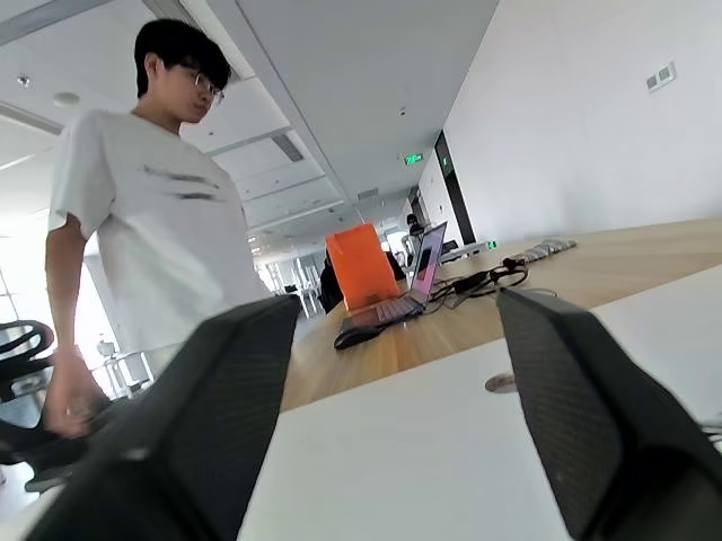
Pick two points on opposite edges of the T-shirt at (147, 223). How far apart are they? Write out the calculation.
Real size ≈ 38.8 cm
Opposite edges: (100, 255), (225, 172)
Size in the image = sqrt((225 - 100)^2 + (255 - 172)^2) = 150 px
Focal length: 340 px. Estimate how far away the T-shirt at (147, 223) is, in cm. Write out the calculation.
Distance = focal length * real size / size in the image = 340 * 38.8 / 150 = 87.9 cm
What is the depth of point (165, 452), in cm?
5.0
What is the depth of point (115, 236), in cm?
81.6
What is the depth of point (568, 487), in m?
0.07
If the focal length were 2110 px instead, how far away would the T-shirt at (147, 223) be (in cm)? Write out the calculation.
Distance = focal length * real size / size in the image = 2110 * 38.8 / 150 = 545.8 cm
